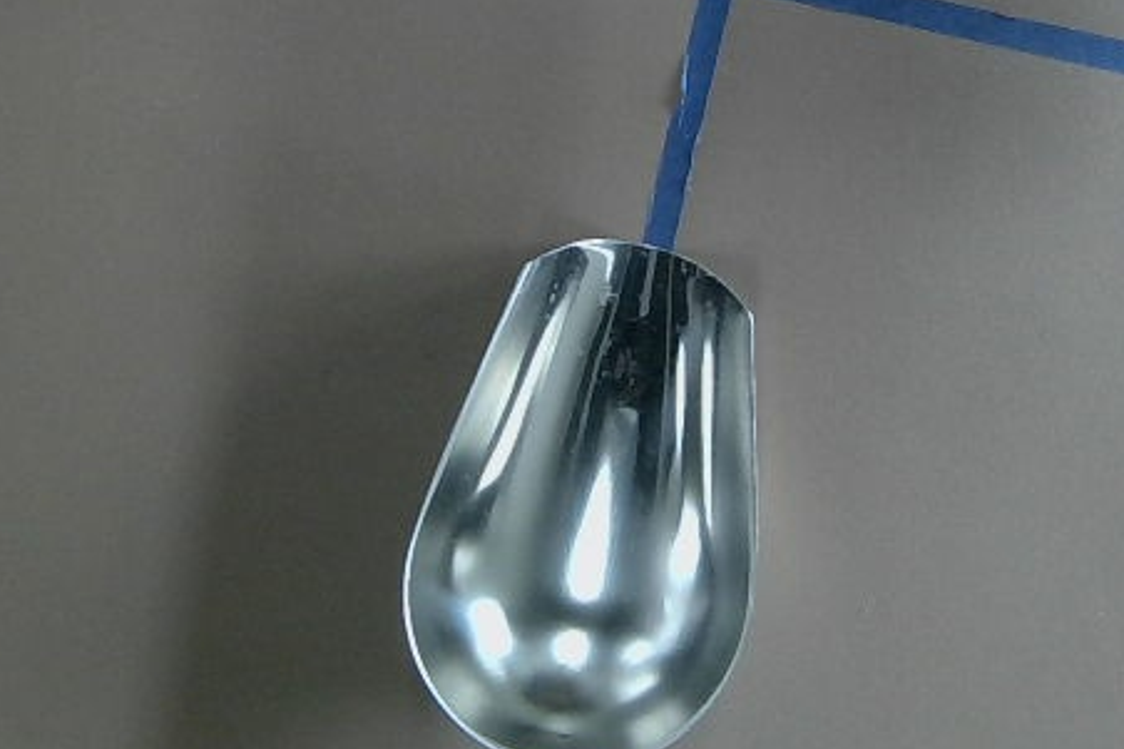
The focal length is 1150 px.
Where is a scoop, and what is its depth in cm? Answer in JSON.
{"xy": [583, 546], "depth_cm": 33.2}
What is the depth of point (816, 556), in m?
0.363
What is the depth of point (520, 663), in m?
0.326
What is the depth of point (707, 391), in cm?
34.5
